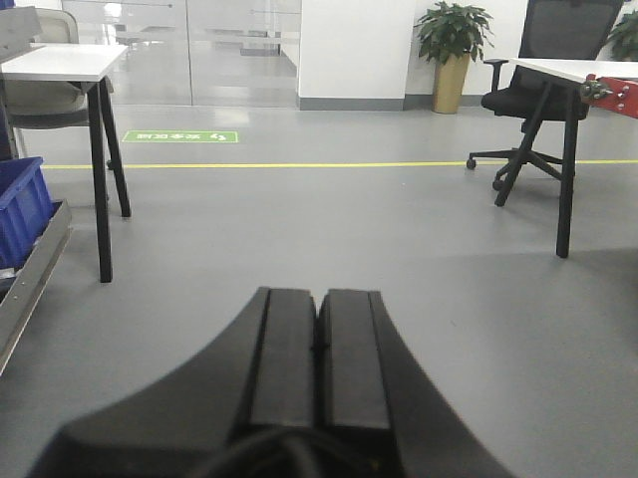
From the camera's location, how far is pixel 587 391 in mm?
1361

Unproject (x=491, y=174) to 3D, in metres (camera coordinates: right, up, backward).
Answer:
(1.109, 0.255, -2.978)

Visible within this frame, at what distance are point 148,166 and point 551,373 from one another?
230.4 cm

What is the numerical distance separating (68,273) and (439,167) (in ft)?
7.10

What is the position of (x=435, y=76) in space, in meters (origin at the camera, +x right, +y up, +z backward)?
(1.142, 1.263, -4.432)

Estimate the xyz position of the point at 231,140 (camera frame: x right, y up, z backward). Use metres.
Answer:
(-0.526, 0.531, -3.432)

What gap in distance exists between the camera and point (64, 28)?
2.05 meters

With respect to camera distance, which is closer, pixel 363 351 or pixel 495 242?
pixel 363 351

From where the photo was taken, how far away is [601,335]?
1594mm

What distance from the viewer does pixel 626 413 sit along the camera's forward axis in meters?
1.29

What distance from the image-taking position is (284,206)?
2430 mm

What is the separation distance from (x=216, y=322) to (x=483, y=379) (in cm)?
81.4

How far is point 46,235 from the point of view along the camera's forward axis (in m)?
1.33

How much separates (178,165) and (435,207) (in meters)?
1.49

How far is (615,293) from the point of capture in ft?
5.99

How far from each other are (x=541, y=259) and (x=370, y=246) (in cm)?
70.1

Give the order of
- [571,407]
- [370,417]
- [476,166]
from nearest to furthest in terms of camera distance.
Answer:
[370,417], [571,407], [476,166]

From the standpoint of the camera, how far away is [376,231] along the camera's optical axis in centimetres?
222.1

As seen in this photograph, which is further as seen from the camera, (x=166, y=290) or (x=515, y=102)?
(x=515, y=102)

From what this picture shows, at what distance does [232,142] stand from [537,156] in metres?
1.90

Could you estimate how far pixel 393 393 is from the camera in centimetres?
8.2

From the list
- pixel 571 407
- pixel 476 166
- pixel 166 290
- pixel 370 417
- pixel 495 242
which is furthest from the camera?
pixel 476 166

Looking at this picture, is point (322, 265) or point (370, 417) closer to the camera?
point (370, 417)
